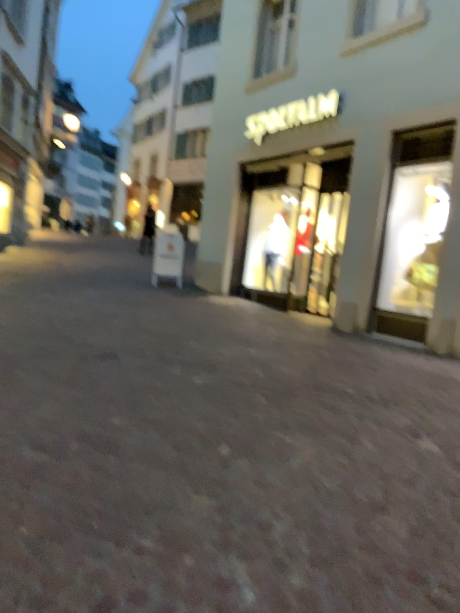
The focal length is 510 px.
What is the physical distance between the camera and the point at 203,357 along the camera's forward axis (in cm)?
471

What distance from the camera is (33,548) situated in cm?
200

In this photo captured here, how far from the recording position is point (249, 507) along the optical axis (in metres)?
2.32

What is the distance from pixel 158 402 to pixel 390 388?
188 centimetres

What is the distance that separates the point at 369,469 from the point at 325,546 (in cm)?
76

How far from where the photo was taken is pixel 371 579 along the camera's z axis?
188 cm

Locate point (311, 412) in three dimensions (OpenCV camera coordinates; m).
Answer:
(0.57, 0.77, 3.53)

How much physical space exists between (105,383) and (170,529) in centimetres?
196

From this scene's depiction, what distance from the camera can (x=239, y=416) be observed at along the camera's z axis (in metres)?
3.41

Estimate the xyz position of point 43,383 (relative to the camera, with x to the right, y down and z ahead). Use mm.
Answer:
(-1420, 636, 3918)

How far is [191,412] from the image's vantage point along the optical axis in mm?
3465

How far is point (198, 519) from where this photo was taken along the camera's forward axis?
7.25 feet

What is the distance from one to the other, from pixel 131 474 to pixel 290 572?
101 centimetres

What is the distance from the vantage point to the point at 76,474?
2.57m

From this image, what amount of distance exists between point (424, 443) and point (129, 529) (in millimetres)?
1860

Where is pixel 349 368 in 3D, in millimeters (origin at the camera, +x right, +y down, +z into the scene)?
(1088, 622, 4629)

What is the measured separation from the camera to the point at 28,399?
3.57 metres
